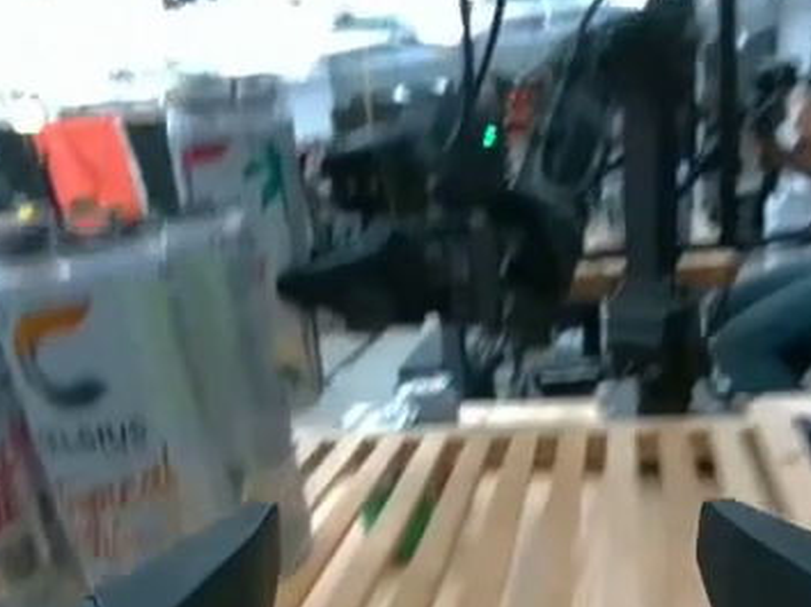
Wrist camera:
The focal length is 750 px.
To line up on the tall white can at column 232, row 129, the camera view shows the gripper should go up.
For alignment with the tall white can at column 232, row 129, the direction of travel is left.
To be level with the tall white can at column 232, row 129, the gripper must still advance 32 cm.
